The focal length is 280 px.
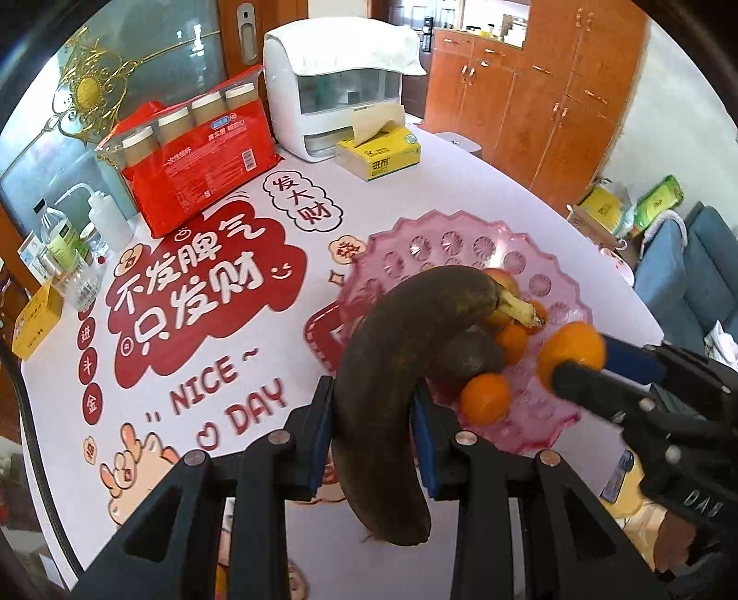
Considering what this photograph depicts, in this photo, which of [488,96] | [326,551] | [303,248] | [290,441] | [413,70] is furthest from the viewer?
[488,96]

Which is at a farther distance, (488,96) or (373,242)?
(488,96)

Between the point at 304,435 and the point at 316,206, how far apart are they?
40.9 cm

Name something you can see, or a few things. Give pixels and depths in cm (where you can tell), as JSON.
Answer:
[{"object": "white appliance", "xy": [342, 88], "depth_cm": 40.2}, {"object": "dark overripe banana", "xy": [397, 369], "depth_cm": 10.3}, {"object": "yellow tissue box", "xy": [378, 155], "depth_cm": 43.5}, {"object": "pink fruit plate", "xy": [461, 249], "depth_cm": 33.2}, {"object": "orange", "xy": [572, 351], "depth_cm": 10.3}, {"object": "small yellow box", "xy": [37, 321]}]

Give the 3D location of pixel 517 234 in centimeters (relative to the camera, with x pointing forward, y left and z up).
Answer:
(31.1, -18.8, 9.8)

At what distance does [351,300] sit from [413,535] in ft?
0.641

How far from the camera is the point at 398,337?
10.7 centimetres

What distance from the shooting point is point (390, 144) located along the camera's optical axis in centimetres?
44.7

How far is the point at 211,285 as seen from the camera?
1.126 feet

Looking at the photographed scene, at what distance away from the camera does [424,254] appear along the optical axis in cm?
32.4

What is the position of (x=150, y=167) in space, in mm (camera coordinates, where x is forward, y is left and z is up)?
(298, 335, 225)

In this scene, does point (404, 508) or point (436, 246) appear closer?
point (404, 508)

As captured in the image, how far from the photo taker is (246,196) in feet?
1.471

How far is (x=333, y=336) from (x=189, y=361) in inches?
7.00

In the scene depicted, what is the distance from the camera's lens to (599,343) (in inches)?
4.08

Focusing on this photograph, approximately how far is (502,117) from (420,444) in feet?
6.721

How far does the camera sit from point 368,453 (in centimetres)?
9.7

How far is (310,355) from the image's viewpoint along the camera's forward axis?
0.297 meters
